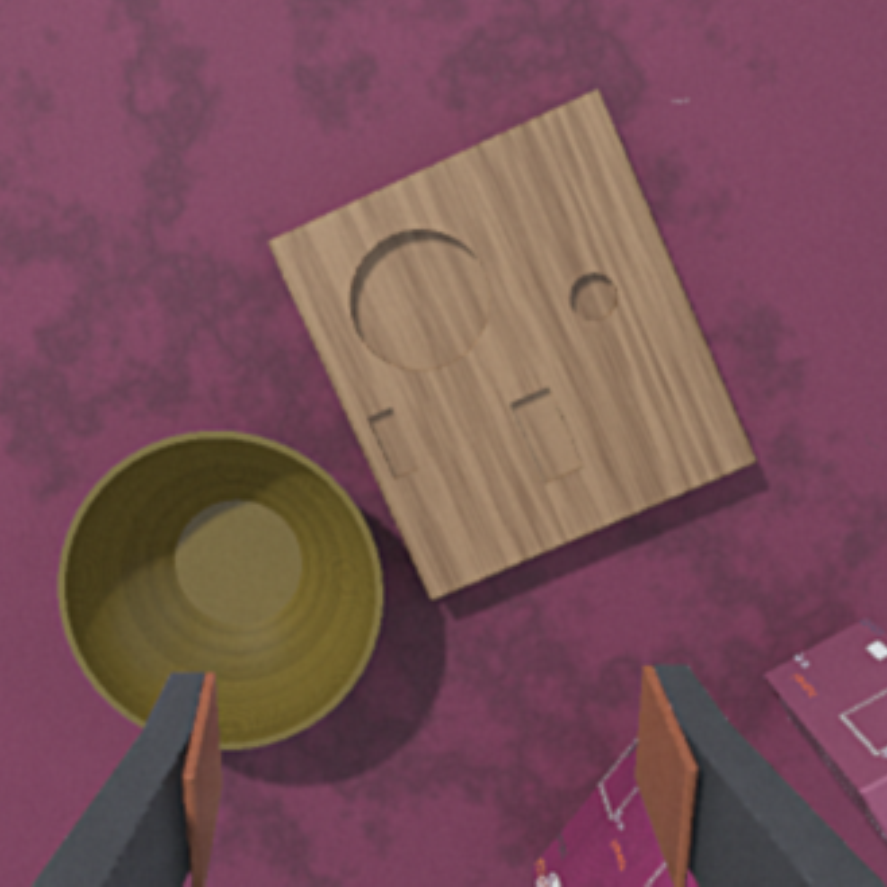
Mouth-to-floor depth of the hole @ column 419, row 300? ~5 mm
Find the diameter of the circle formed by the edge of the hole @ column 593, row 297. ~14 mm
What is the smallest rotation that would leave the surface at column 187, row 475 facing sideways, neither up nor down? ~42 deg
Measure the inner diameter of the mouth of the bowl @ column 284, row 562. ~92 mm
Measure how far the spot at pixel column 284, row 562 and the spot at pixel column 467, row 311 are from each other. ~100 mm
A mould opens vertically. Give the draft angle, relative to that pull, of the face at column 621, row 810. ~0 deg
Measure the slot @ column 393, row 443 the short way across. ~8 mm
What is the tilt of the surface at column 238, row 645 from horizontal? ~42 deg
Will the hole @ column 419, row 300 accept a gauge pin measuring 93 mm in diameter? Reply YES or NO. NO
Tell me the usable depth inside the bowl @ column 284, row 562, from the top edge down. ~35 mm
